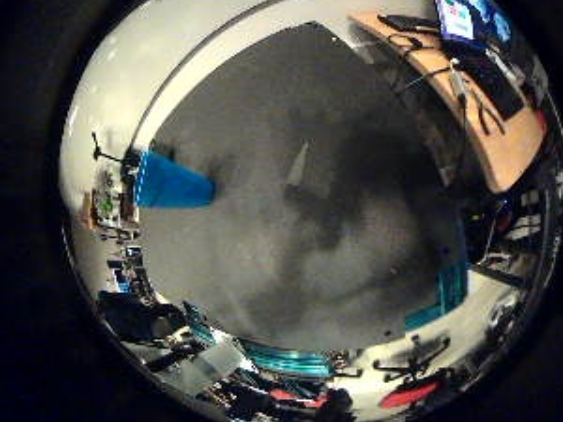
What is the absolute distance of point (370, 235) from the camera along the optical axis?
0.15 meters

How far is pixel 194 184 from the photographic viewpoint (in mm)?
224

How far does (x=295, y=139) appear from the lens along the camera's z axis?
0.20 meters

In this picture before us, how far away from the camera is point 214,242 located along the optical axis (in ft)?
0.87

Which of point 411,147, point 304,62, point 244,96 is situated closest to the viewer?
point 411,147

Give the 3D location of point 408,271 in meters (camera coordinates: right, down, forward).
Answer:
(0.145, 0.083, 0.128)

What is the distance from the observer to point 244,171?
0.791 ft

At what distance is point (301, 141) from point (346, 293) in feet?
0.73

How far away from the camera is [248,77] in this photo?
0.947 ft

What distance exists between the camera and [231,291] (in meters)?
0.24

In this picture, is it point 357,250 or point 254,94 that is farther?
point 254,94

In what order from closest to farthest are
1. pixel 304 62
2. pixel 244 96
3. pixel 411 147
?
pixel 411 147
pixel 304 62
pixel 244 96

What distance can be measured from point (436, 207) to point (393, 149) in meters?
0.10

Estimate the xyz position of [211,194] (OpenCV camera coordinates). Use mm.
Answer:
(-138, -28, 270)

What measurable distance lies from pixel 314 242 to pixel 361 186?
0.309 ft

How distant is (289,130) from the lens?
20.9 cm

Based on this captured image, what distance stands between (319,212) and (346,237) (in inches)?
1.78

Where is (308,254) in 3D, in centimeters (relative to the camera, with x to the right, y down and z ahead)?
(3.4, 5.7, 18.6)

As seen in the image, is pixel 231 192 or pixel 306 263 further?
pixel 231 192

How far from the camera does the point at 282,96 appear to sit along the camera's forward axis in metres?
0.23

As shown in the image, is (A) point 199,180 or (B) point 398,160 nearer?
(B) point 398,160

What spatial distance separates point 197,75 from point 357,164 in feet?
2.76

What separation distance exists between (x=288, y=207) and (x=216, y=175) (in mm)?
172
